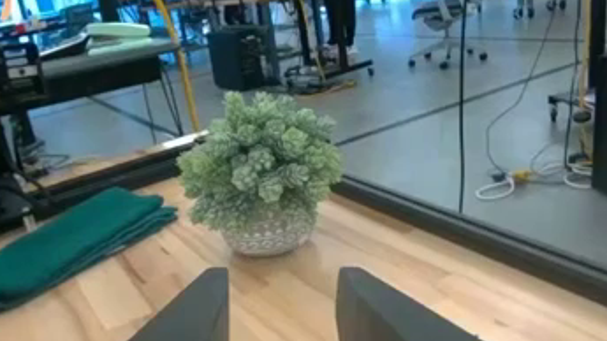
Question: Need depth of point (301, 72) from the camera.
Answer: Close to 15.8 feet.

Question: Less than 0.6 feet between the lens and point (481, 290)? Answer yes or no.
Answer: no

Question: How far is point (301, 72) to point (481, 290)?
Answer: approx 14.6 feet

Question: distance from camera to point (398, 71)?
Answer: Estimated at 16.3 feet.

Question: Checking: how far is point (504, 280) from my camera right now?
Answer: Close to 1.5 feet.

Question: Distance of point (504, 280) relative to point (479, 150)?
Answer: It comes to 9.3 feet.

